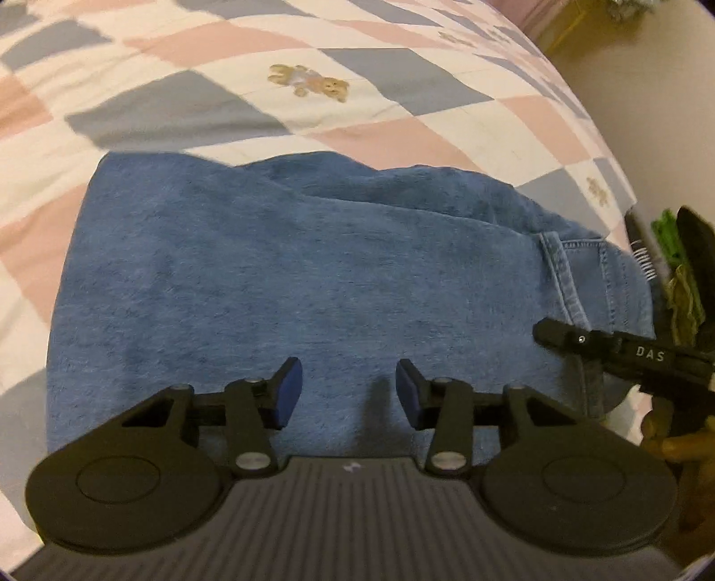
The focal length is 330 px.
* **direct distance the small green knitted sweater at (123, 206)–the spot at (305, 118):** No small green knitted sweater in this image
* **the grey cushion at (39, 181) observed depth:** Not in the image
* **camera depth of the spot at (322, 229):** 184 millimeters
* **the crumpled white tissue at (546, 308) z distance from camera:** Not in view
